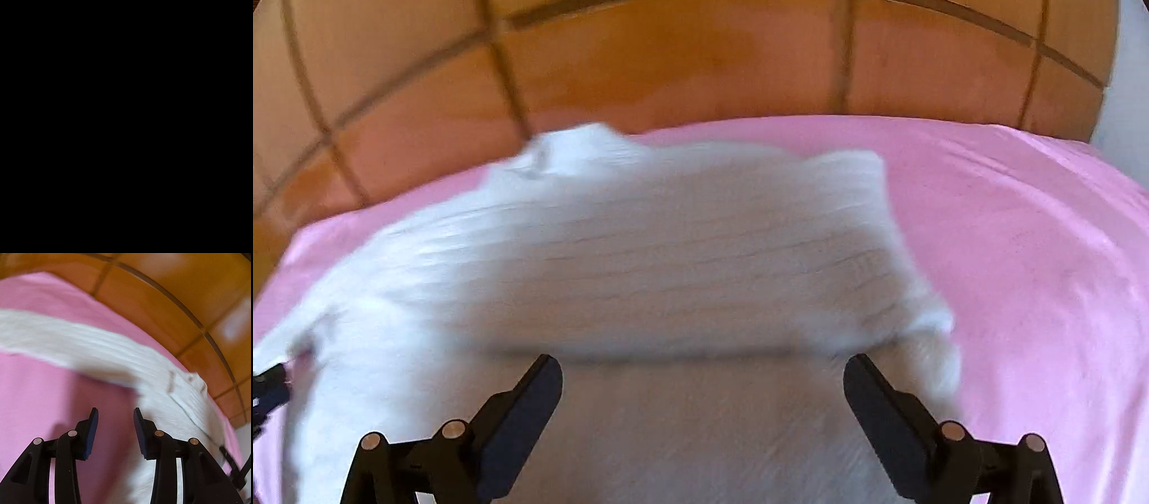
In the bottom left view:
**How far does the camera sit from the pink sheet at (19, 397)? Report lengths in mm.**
The depth is 87 millimetres.

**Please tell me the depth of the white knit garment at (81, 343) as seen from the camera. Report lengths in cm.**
Its depth is about 17.5 centimetres.

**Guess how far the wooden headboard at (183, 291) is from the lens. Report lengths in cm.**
Looks like 25.6 centimetres.

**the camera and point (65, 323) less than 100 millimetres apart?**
No.

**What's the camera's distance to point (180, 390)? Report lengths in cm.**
I'd say 26.8 centimetres.

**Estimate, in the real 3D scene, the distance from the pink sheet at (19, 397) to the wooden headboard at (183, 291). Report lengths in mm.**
Around 438 millimetres, point to point.

